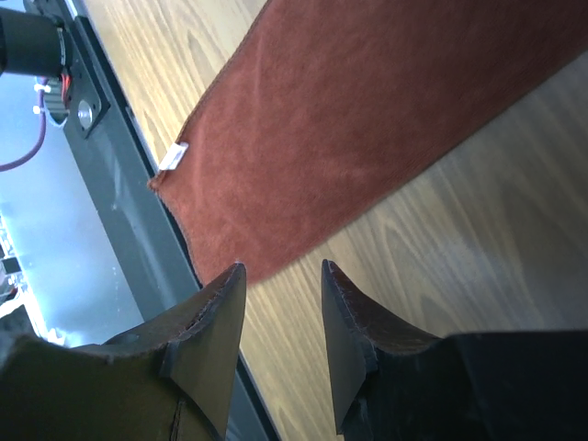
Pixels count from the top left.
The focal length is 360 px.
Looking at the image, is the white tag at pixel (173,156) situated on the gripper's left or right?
left
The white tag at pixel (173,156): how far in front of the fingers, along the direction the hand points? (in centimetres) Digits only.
16.6
